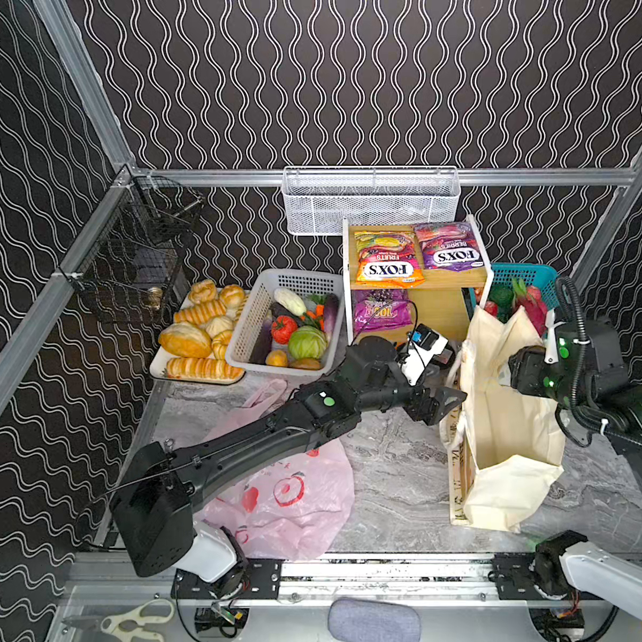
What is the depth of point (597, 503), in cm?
85.5
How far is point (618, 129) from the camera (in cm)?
88.5
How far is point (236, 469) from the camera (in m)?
0.467
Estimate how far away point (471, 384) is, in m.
0.745
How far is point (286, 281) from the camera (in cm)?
116.4
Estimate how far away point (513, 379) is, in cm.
64.0
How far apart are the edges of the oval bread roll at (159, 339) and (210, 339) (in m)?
0.130
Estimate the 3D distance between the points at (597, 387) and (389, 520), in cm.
52.5
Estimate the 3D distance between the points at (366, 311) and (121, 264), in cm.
59.9
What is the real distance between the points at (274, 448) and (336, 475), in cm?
39.9
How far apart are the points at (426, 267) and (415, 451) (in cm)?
42.1
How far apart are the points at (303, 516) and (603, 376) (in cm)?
61.0
